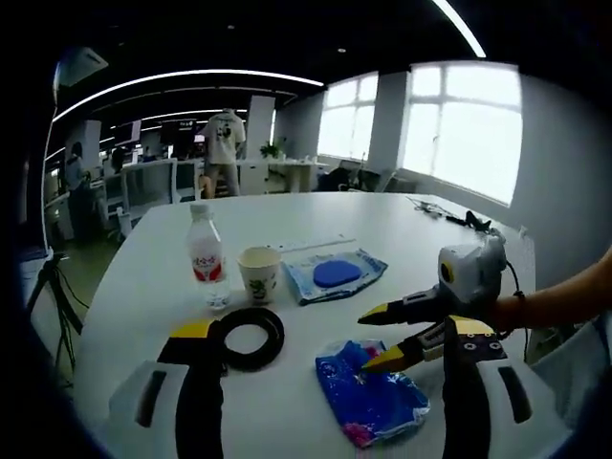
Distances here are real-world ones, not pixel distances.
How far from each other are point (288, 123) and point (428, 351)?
6.536m

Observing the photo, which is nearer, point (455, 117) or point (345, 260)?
point (345, 260)

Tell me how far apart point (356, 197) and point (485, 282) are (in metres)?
1.040

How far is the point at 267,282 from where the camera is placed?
0.996 feet

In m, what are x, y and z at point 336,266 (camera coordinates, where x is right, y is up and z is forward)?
(0.023, -0.065, 0.436)

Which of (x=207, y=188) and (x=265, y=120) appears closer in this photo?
(x=207, y=188)

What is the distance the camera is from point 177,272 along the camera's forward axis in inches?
13.68

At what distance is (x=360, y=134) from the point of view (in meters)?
3.304

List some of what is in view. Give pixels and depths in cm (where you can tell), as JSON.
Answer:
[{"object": "black cable coil", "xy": [251, 336]}, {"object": "white table", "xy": [153, 287]}, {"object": "water bottle", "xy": [204, 253]}, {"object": "blue printed packet", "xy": [368, 397], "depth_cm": 16.7}, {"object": "tripod", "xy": [53, 277]}, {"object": "paper cup", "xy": [258, 273], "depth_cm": 28.6}]

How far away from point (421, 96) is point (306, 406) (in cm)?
328.4

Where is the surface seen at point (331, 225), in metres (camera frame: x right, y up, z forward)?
(0.020, 0.038, 0.698)

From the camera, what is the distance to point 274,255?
0.333 metres

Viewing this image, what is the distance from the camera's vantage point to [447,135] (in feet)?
6.656

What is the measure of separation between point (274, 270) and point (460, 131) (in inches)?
106.32

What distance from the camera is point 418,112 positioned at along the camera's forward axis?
7.493 ft

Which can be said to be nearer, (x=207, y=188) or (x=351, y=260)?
(x=351, y=260)

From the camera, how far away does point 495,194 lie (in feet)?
5.428

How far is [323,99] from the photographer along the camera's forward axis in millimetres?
3937
